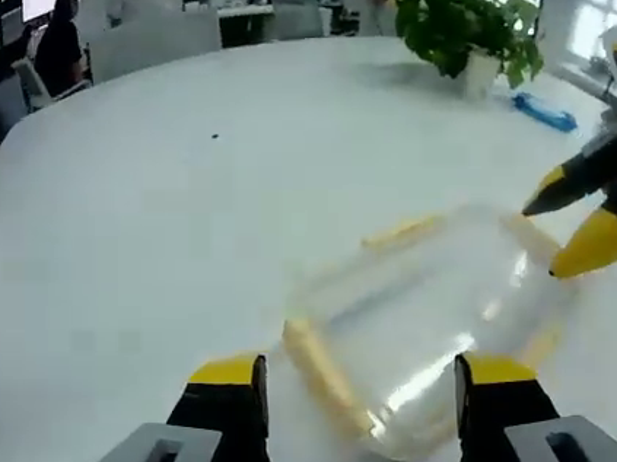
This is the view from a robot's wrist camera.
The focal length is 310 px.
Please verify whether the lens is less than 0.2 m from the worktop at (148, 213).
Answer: No
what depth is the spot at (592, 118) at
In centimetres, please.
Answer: 67.4 cm
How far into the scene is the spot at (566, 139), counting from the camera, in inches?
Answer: 19.3 in
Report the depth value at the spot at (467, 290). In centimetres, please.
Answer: 22.9 cm
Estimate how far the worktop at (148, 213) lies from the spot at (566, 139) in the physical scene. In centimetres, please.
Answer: 78.7 cm
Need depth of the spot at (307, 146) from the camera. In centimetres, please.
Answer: 39.1 cm
